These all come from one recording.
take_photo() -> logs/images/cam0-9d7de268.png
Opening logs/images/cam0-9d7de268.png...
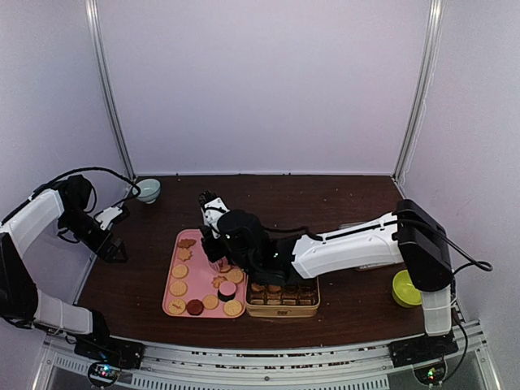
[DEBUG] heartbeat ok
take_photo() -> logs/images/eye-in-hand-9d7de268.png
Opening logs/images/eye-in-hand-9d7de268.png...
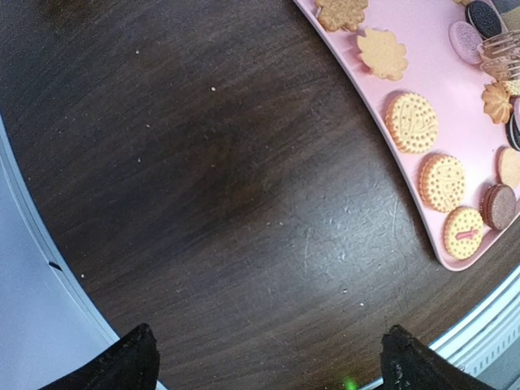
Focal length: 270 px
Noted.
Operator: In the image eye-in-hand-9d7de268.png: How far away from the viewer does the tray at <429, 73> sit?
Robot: 187 mm.
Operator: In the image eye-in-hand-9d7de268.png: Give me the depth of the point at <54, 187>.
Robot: 182 mm.
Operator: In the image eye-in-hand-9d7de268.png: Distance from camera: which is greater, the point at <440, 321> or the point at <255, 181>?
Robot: The point at <440, 321>.
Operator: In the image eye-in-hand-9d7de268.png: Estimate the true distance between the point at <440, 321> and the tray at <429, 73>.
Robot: 239 mm.
